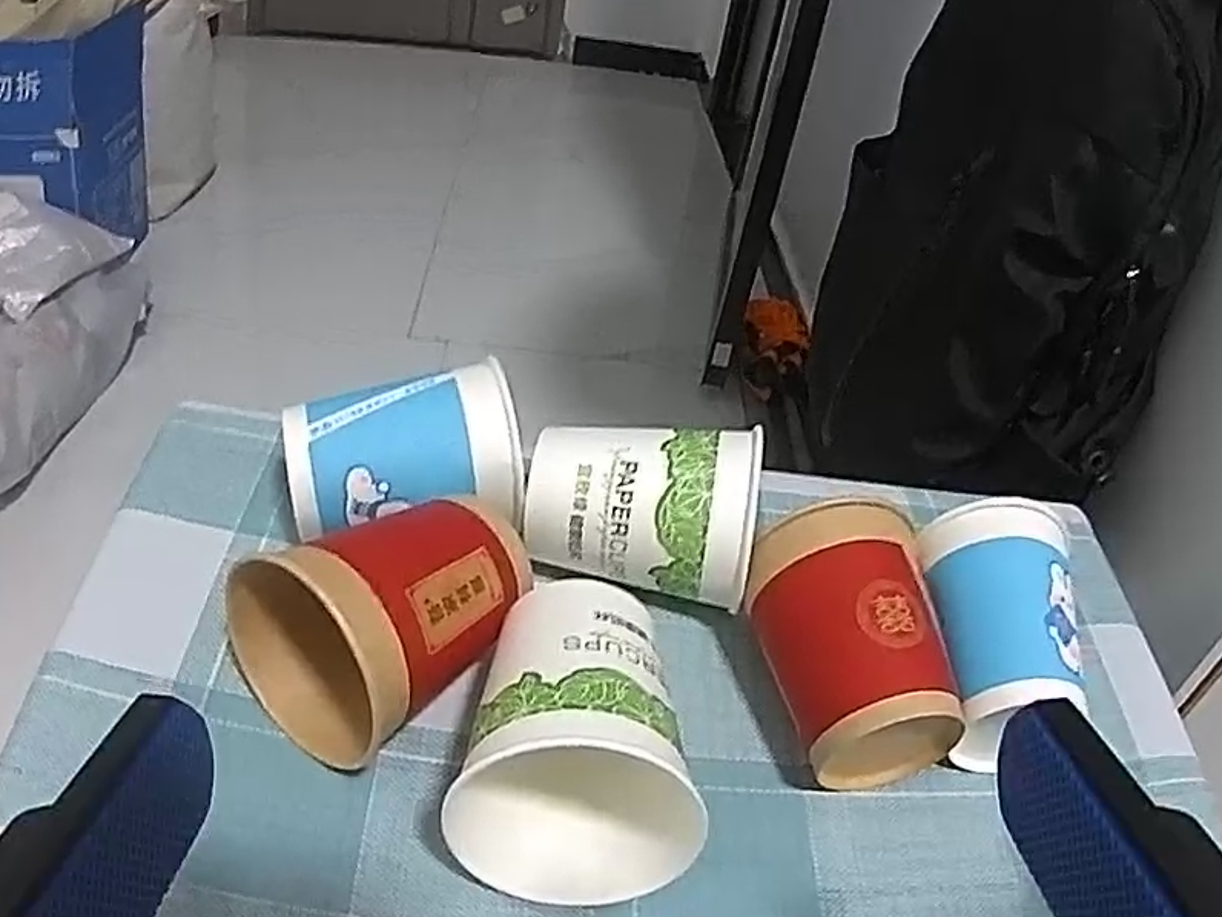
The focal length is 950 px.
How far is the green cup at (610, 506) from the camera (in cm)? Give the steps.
Actual size ≈ 7.7 cm
Edges: (526, 498), (753, 522)
Apparent size = √((753 − 526)² + (522 − 498)²) = 228 px
Distance from the camera = focal length × actual size / apparent size = 950 × 7.7 / 228 = 32.1 cm
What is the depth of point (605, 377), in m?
1.184
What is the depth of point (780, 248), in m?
1.357
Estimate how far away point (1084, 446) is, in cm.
49.0
